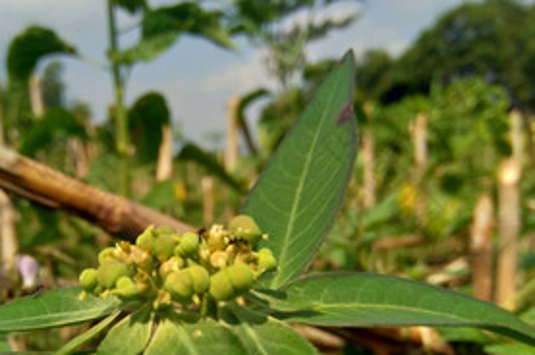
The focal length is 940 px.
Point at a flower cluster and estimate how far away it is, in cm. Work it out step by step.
Location: (182, 265)
Opposite edges: (80, 278), (271, 253)
Apparent span = sqrt((271 - 80)^2 + (278 - 253)^2) = 193 px
Physical span: about 3.9 cm
Depth = focal length * physical span / apparent span = 940 * 3.9 / 193 = 19.0 cm
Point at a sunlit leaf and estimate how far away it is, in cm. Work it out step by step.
Location: (308, 176)
Opposite edges: (271, 284), (350, 53)
Apparent span = sqrt((350 - 271)^2 + (284 - 53)^2) = 244 px
Physical span: about 5.6 cm
Depth = focal length * physical span / apparent span = 940 * 5.6 / 244 = 21.6 cm
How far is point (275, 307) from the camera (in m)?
0.190
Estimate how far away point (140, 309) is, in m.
0.188
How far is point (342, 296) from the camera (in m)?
0.189
